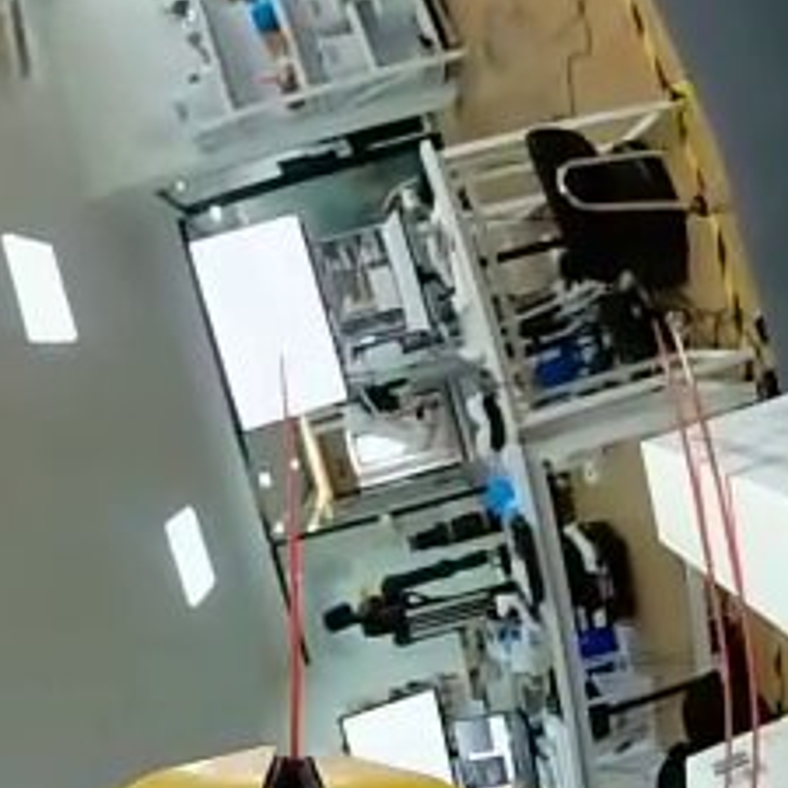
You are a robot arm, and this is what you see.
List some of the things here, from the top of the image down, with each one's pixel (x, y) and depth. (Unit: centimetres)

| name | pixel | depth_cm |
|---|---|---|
| black office chair | [621, 215] | 117.2 |
| computer monitor | [404, 733] | 239.5 |

